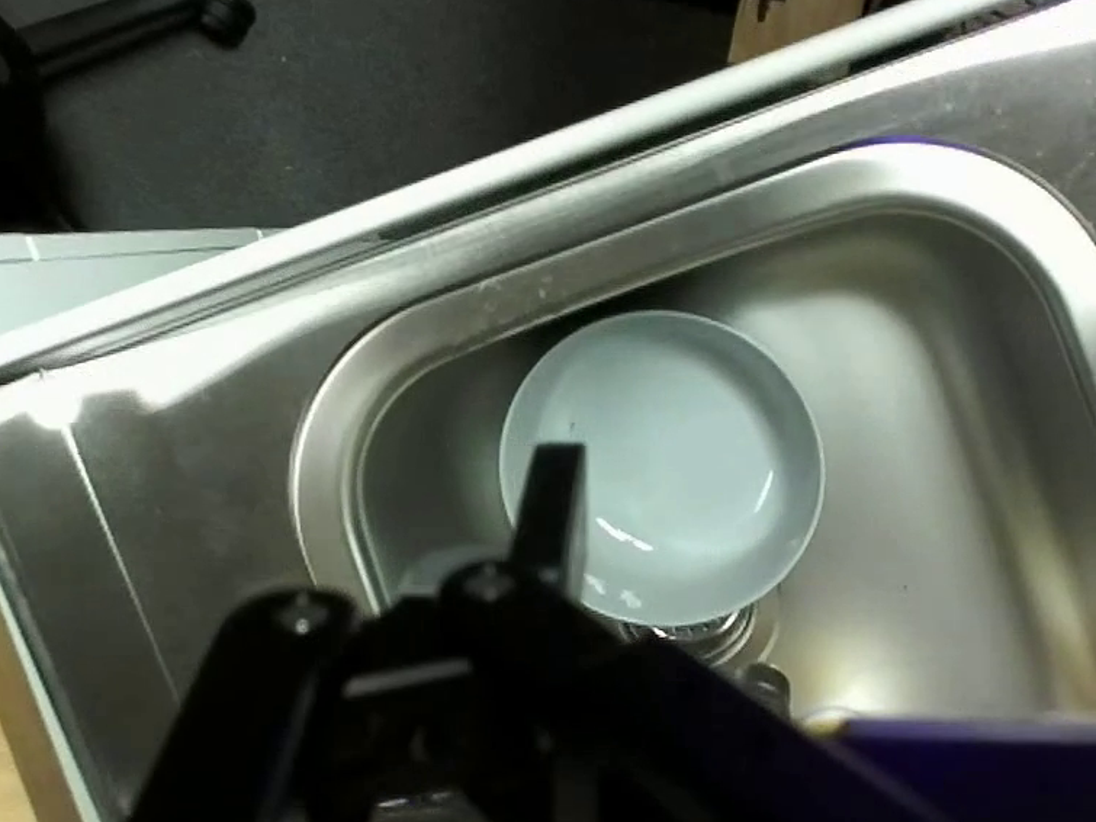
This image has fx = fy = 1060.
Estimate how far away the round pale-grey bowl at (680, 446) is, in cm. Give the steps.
Physical size ≈ 18.3 cm
Edges: (561, 342), (770, 591)
Size in the image = √((770 - 561)² + (591 - 342)²) = 325 px
Depth = focal length × physical size / size in the image = 1060 × 18.3 / 325 = 59.7 cm
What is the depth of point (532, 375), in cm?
57.8
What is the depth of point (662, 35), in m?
1.29
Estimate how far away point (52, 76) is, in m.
1.35
